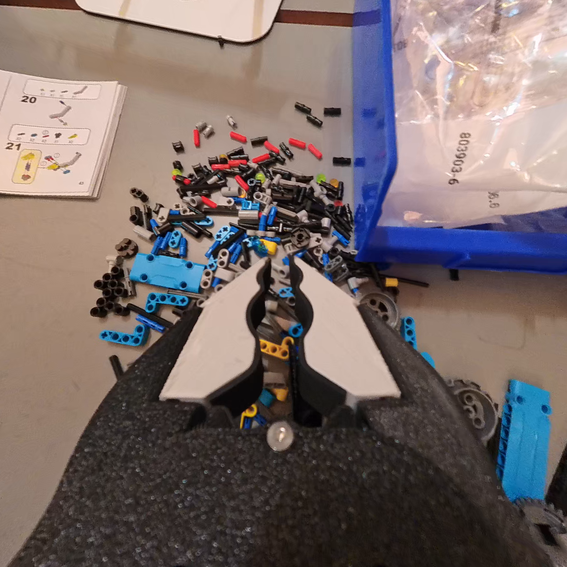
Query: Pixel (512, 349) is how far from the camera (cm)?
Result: about 17.5 centimeters
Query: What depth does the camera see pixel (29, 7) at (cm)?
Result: about 26.7 centimeters
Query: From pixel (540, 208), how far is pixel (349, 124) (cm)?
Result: about 16.1 centimeters
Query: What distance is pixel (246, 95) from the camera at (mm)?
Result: about 235 millimeters
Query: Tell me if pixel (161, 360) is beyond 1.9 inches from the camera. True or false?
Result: true
